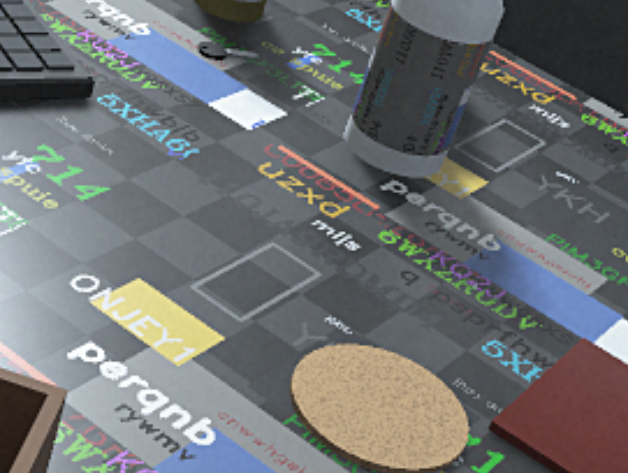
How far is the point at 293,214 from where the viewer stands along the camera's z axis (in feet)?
2.580

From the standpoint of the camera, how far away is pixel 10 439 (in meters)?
0.545

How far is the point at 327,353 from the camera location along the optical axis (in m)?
0.683

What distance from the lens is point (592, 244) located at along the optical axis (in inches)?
33.74

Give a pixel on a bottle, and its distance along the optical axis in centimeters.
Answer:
(429, 49), 81.6 centimeters

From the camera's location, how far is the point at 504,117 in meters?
0.968

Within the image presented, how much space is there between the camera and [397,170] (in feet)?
2.811
